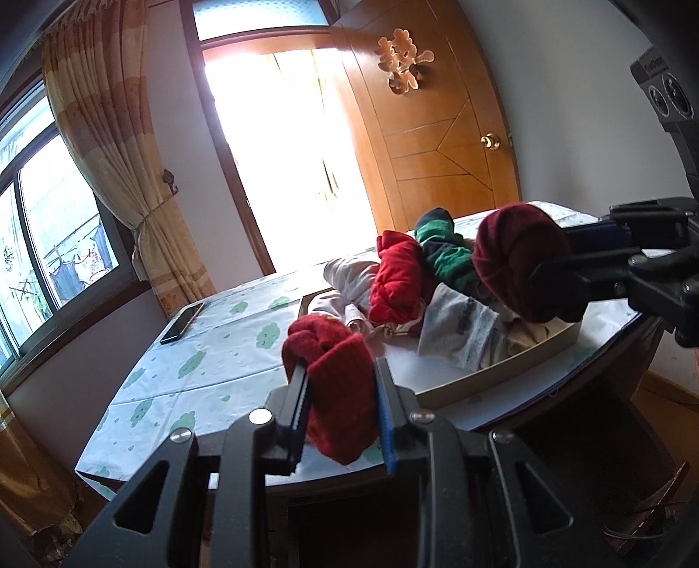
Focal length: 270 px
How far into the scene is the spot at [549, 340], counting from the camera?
18.6 cm.
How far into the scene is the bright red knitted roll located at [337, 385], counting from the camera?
10.4 cm.
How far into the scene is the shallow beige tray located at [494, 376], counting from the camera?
19.6 cm.
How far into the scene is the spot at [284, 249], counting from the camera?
269.1 cm.
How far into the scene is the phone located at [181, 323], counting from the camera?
57.4 cm.
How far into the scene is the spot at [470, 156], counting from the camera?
89.0 cm.
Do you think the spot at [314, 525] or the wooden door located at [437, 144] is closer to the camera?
The spot at [314, 525].
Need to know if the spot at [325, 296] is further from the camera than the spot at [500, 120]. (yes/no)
No.
